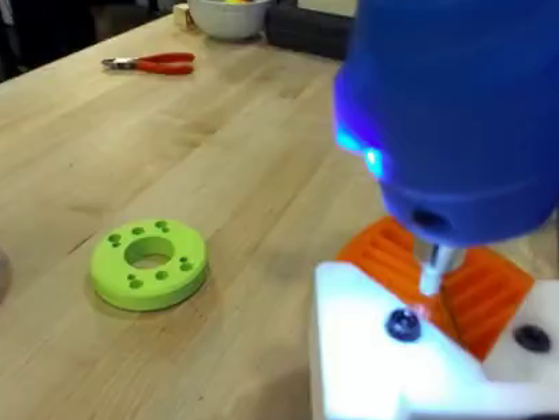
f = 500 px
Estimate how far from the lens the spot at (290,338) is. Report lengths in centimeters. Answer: 35 centimeters
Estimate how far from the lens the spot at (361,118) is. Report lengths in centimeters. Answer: 8 centimeters
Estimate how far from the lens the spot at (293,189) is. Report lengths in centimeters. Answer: 50 centimeters
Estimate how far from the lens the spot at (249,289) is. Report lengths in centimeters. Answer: 39 centimeters
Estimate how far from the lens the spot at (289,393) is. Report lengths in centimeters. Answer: 32 centimeters
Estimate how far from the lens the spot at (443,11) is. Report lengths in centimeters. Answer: 6 centimeters
